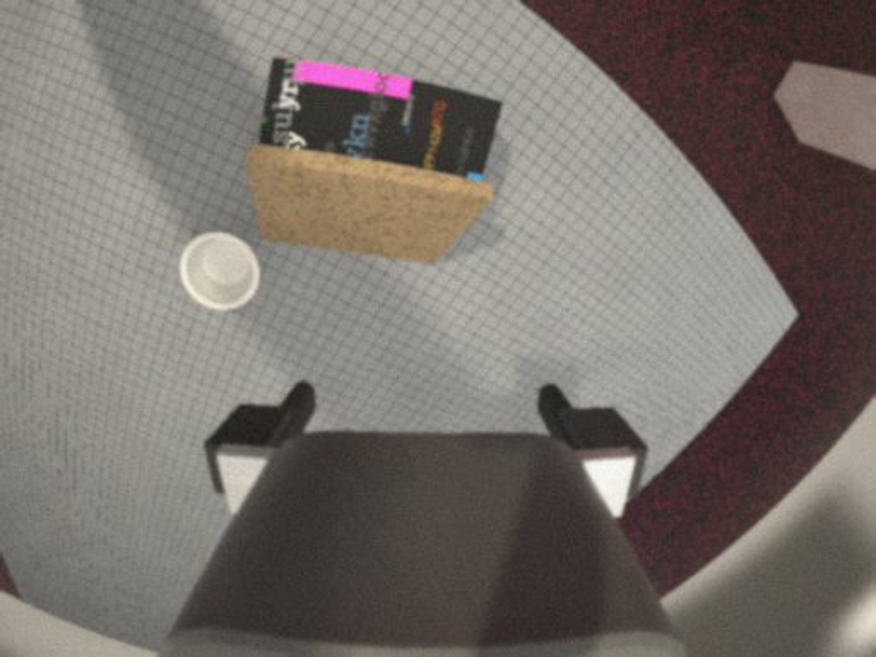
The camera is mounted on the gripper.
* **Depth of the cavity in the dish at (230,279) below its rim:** 2.1 cm
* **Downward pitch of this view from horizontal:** 57 degrees
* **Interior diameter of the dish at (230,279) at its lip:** 5.5 cm
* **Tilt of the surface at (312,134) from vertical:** 90 degrees
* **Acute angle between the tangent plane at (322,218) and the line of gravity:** 42 degrees
